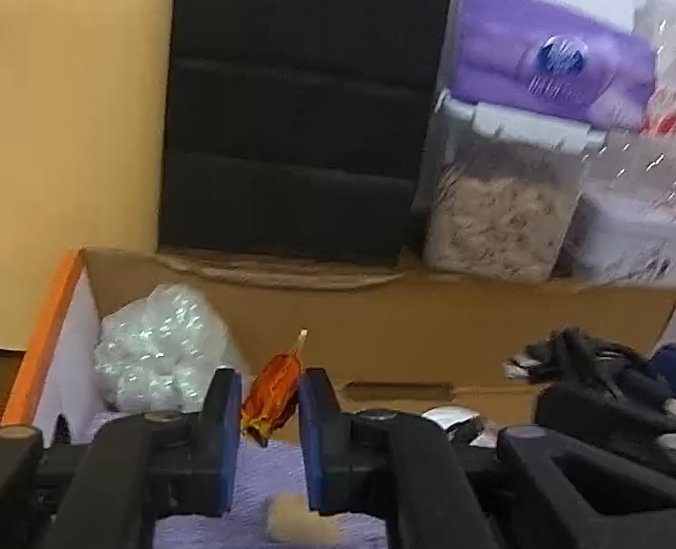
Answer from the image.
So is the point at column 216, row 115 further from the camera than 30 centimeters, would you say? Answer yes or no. yes
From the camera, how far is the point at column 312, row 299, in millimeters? approx. 310 millimeters
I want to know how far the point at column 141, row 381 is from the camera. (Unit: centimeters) approx. 25.7 centimeters
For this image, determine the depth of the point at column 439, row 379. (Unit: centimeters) approx. 35.0 centimeters
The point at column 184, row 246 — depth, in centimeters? approx. 46.3 centimeters
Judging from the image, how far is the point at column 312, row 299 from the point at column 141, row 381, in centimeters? approx. 8.9 centimeters
